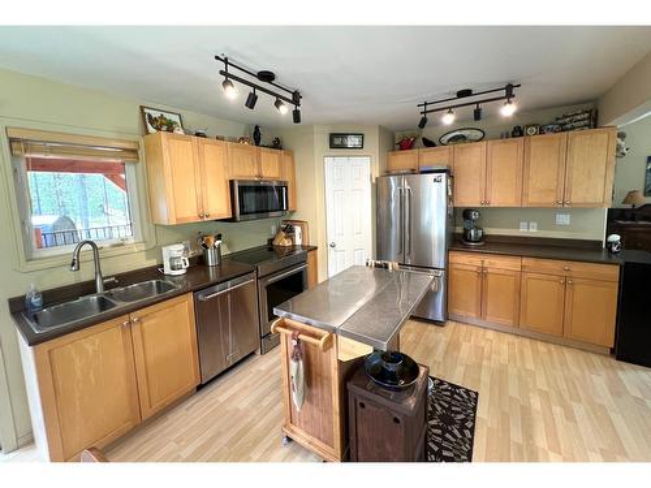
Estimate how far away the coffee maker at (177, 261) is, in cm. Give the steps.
Opposite edges: (175, 244), (175, 275)
True span ≈ 27.2 cm
Apparent span = 275 - 244 = 31 px
Focal length ≈ 300 px
Distance = focal length · true span / apparent span = 300 · 27.2 / 31 = 263.2 cm
